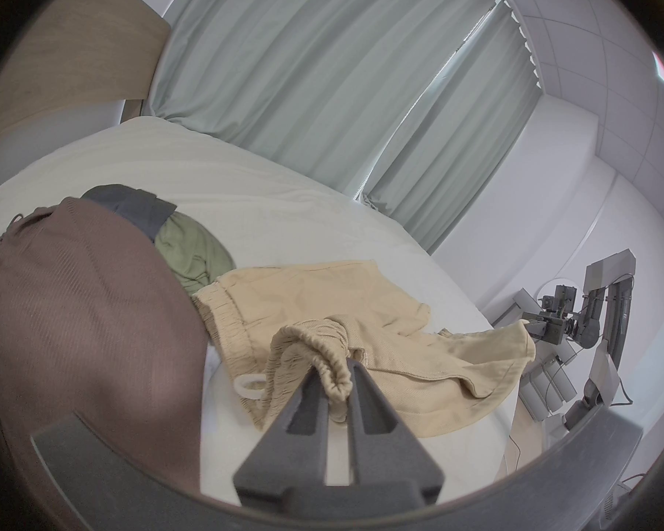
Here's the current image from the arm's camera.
[request] Work out which of pixel (368, 386) and pixel (501, 225) is closer to the camera.
[reply] pixel (368, 386)
[request] How far is pixel (368, 386) to pixel (391, 240)? (Unit: cm) A rough figure will do.
[reply] 96
[request] What's the range from the camera to pixel (415, 249)? (Unit: cm) A rough figure will do.
[reply] 116
[request] ok so pixel (170, 316) and pixel (382, 279), which one is further away from the camera in this shot
[reply] pixel (382, 279)
